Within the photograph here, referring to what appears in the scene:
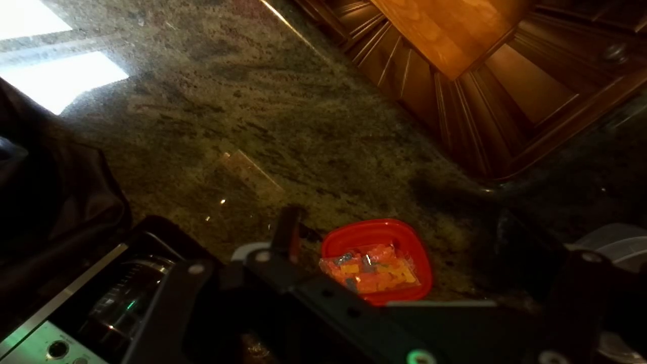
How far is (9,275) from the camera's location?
513 mm

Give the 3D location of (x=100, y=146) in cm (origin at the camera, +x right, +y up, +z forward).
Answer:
(-36.5, 5.9, 60.0)

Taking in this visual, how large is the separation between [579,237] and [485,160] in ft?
0.53

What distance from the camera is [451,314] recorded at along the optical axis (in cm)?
9.2

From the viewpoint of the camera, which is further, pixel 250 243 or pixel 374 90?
pixel 250 243

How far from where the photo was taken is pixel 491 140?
45.4 cm

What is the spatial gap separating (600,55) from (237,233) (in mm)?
539

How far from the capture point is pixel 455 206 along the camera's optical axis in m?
0.50

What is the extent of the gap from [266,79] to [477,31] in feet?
0.84

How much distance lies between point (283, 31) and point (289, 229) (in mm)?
371

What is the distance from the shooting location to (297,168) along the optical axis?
1.737 ft

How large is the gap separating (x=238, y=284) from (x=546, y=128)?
1.444 ft

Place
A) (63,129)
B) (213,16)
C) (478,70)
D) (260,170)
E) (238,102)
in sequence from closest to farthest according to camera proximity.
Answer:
(478,70)
(213,16)
(238,102)
(260,170)
(63,129)

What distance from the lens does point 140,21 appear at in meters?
0.48

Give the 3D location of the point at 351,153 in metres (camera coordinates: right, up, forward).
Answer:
(0.034, 0.040, 0.500)

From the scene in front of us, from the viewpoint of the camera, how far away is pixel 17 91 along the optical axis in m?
0.58

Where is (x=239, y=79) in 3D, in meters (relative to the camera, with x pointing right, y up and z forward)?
(-0.113, 0.136, 0.487)

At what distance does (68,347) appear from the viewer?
443 millimetres

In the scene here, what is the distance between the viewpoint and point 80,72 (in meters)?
0.54

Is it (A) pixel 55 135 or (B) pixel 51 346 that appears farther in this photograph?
(A) pixel 55 135

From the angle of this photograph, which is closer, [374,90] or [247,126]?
[374,90]

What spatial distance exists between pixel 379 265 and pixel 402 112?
0.23 m

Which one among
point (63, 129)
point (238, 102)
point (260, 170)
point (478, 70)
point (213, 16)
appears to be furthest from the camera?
point (63, 129)
